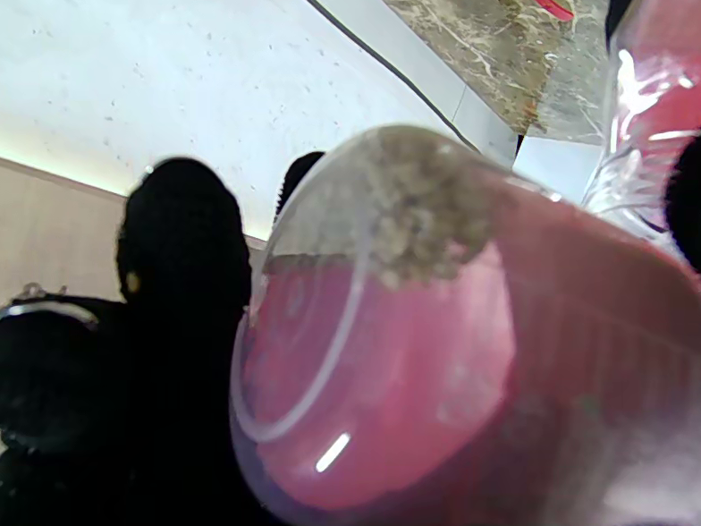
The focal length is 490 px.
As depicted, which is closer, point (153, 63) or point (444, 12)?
point (153, 63)

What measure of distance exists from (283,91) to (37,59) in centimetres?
30.7

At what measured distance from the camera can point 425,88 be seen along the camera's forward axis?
35.18 inches

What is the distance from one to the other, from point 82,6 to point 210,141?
0.653 ft

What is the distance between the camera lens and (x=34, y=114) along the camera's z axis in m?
0.472

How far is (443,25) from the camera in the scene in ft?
2.501

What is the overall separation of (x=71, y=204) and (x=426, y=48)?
635mm

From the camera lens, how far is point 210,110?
1.994 ft

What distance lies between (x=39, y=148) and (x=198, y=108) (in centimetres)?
19.0

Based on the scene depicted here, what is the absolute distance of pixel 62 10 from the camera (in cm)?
46.6

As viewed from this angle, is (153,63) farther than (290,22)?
No

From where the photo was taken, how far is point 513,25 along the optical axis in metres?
0.694

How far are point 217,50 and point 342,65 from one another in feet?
0.695

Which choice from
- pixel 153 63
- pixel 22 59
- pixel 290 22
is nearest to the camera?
pixel 22 59

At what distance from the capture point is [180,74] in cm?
56.8

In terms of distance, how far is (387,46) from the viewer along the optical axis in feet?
2.615

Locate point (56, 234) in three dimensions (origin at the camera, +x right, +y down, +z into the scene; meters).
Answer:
(-0.322, -0.031, 0.510)

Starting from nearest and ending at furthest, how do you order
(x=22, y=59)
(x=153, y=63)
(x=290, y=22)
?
1. (x=22, y=59)
2. (x=153, y=63)
3. (x=290, y=22)

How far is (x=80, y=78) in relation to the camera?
49.5 centimetres

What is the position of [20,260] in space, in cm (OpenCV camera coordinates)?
(-34.8, -0.2, 48.6)

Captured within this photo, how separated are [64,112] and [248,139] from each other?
0.231 meters

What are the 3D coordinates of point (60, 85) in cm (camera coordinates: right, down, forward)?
(-30.0, -18.4, 48.3)

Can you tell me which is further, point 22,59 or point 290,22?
point 290,22
